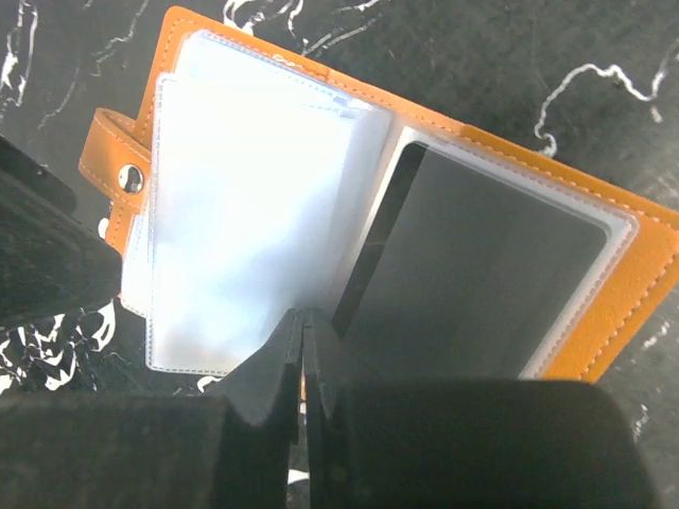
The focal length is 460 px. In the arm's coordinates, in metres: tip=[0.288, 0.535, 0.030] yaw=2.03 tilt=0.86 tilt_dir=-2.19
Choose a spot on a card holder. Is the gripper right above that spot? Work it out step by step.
Card holder: at (628, 273)
Spot straight below the gripper: (314, 312)
Error right in the image ≈ 0.086 m
Error up in the image ≈ 0.022 m
Image right, in the arm's axes = (cos(yaw), sin(yaw)) = (cos(2.03), sin(2.03)) = (-0.443, 0.896)
Image up, in the arm's axes = (-sin(yaw), cos(yaw)) = (-0.896, -0.443)
Move = error right × image right + error up × image up = 0.086 × (-0.443, 0.896) + 0.022 × (-0.896, -0.443) = (-0.058, 0.067) m
New position = tip + move = (0.288, 0.535) + (-0.058, 0.067) = (0.230, 0.602) m
Length of the move = √((-0.058)² + 0.067²) = 0.089 m
Lined up (within 0.02 m)? 0.089 ≥ 0.02, so no
